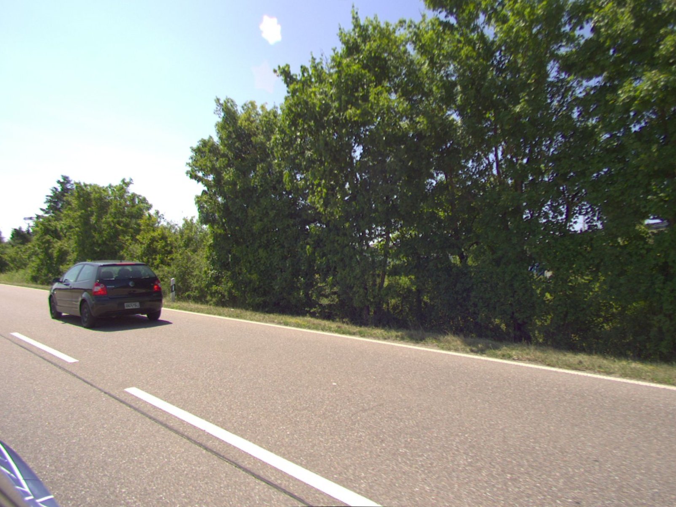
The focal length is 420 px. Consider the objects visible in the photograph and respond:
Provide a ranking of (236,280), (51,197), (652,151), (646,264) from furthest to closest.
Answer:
(51,197) > (236,280) > (646,264) > (652,151)

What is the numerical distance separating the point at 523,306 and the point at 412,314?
102 inches

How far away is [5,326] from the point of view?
9.85m

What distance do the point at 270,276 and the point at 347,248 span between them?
3593mm

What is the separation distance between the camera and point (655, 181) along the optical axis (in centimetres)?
646

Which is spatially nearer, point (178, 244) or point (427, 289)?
point (427, 289)

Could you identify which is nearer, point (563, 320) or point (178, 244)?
point (563, 320)

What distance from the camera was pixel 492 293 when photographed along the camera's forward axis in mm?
8297

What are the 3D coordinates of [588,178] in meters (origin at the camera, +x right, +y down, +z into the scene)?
(4.23, -1.23, 7.06)

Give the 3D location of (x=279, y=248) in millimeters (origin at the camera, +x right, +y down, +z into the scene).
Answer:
(-1740, -149, 12581)

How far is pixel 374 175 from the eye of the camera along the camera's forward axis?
1040cm

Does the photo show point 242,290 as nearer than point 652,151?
No

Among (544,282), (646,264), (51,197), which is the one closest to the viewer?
(646,264)

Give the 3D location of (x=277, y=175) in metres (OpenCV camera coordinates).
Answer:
(-1.88, -2.37, 13.11)

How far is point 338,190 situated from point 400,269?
253 cm

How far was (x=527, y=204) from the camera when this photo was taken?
796cm

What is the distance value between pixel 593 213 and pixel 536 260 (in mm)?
1288

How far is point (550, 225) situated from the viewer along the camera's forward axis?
7.54m

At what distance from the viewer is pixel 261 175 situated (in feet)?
43.3

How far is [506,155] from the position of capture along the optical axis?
9218 millimetres

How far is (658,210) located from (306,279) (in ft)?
26.0

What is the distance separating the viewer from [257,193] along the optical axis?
13244 millimetres

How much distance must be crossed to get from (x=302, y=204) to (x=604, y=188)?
26.8 feet
